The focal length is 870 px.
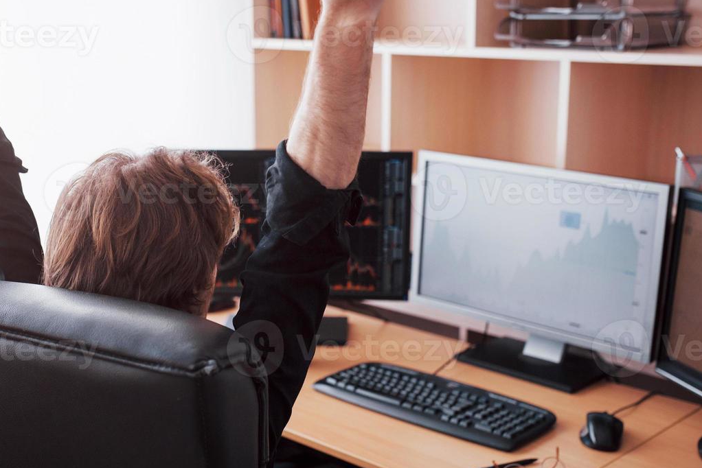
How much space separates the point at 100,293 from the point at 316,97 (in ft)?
1.05

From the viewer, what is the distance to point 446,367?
2.06 metres

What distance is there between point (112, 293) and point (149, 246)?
0.07m

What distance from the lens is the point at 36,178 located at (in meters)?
2.19

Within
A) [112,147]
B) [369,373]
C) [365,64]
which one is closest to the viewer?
[365,64]

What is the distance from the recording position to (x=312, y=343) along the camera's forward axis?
3.24 feet

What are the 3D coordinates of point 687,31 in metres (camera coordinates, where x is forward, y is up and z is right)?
(2.06, 0.47, 0.78)

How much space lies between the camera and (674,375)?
5.87ft

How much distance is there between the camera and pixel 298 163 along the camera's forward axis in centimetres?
95

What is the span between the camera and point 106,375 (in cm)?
74

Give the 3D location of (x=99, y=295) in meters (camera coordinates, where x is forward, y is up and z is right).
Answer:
(0.85, -0.06, -0.25)

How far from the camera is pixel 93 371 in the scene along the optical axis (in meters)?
0.75

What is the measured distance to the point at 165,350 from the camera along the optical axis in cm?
73

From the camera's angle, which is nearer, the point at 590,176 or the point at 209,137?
the point at 590,176

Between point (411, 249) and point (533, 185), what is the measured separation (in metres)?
0.57

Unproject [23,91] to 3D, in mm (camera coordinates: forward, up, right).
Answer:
(2083, 350, -805)

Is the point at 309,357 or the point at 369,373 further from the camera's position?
the point at 369,373

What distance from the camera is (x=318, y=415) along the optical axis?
1.80m

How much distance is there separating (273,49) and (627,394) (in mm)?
1389

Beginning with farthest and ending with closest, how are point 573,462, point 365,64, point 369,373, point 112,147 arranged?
point 112,147, point 369,373, point 573,462, point 365,64

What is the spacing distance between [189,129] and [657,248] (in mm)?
1375

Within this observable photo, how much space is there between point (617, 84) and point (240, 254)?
1.00 meters
